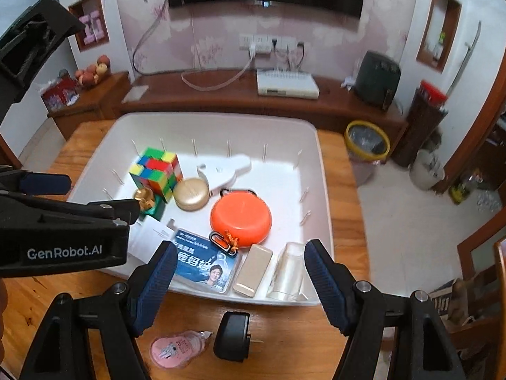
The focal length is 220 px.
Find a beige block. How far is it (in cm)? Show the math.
Position in the image: (253, 270)
Endpoints: (241, 266), (263, 276)
Size in pixels = √((263 − 241)² + (276 − 266)²) = 24 px
Actual size ≈ 2.5 cm
Depth = focal length × actual size ÷ size in pixels = 220 × 2.5 ÷ 24 = 22.9 cm
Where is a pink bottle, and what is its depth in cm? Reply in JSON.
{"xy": [177, 347], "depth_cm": 18.0}
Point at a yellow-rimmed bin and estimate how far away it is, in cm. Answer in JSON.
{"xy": [367, 142], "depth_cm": 96.3}
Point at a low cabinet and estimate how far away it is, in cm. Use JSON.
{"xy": [204, 97], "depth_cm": 100.6}
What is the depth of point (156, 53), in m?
1.124
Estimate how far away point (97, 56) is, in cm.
98.8
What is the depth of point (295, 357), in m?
0.186
